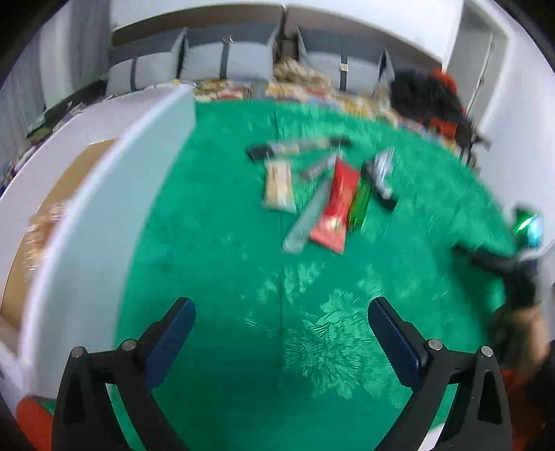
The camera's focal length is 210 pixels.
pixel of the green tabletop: (225,278)
